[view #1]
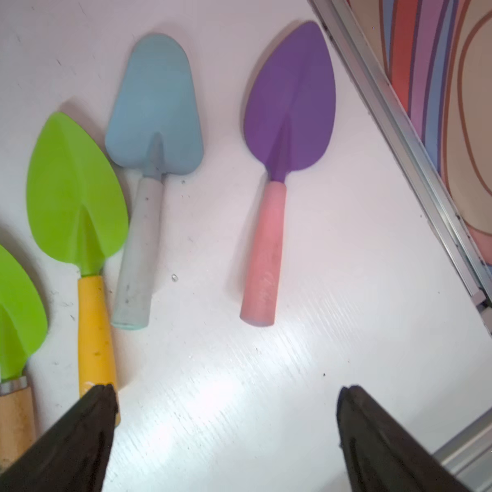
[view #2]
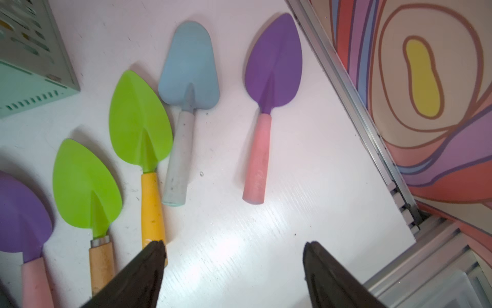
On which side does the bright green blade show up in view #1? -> Left.
